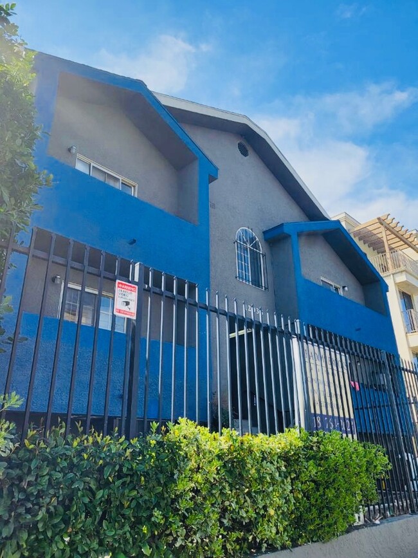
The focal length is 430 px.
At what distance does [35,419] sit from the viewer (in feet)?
23.5

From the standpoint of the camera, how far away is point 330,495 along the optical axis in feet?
15.3

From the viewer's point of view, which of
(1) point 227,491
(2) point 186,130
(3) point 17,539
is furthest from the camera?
(2) point 186,130

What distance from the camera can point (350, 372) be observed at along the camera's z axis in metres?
6.58

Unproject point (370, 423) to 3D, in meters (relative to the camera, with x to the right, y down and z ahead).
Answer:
(2.42, 2.16, 6.46)

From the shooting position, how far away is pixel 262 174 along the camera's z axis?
14766mm

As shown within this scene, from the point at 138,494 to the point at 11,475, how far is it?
0.89 metres

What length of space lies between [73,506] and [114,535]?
1.18ft

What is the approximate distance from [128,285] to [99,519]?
73.6 inches

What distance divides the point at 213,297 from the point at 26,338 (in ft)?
23.7

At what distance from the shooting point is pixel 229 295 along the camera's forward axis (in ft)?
37.2

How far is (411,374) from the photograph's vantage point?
25.8ft

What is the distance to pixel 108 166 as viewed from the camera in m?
9.68

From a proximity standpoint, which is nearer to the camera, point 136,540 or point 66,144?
point 136,540

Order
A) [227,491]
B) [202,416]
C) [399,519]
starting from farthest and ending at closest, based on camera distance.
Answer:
[202,416]
[399,519]
[227,491]

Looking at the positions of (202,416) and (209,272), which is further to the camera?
(209,272)

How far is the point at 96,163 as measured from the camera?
942 cm

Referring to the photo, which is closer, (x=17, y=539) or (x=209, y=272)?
(x=17, y=539)

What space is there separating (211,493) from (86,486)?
1.17m

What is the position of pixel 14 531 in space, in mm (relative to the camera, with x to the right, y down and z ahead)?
(-1103, 1432, 2439)

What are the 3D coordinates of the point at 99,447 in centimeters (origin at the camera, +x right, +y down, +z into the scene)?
(-76, 117, 300)

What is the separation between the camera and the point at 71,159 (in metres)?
8.89

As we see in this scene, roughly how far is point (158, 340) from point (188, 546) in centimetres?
514
